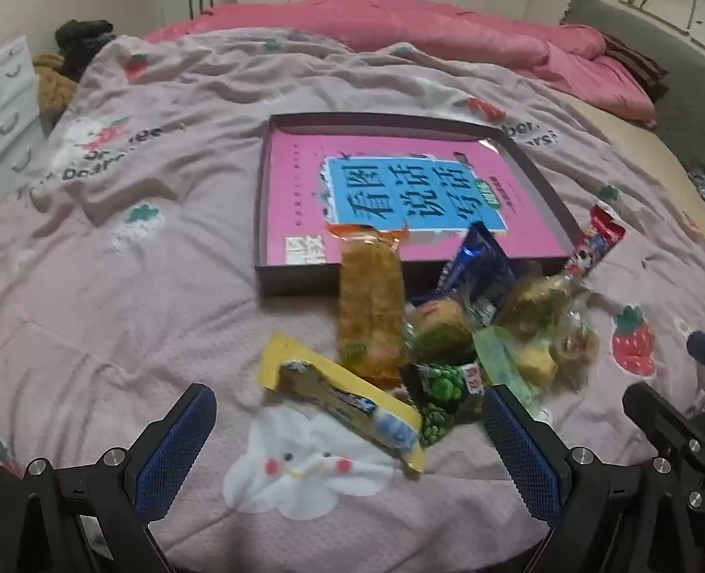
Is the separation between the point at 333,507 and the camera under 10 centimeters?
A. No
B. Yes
A
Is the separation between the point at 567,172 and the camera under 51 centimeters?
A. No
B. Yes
B
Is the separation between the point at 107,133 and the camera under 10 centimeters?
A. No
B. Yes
A
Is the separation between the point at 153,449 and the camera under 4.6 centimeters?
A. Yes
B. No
B
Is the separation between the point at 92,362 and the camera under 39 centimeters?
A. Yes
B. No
A
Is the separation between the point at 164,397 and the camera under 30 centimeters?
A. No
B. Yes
B
